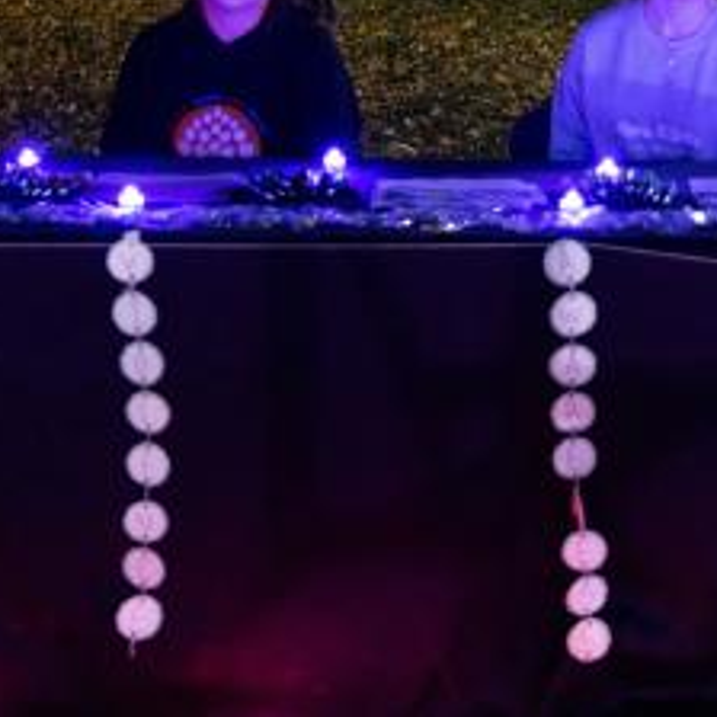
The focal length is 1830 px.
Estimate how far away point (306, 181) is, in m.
3.492
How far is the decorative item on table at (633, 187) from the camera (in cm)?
347.5
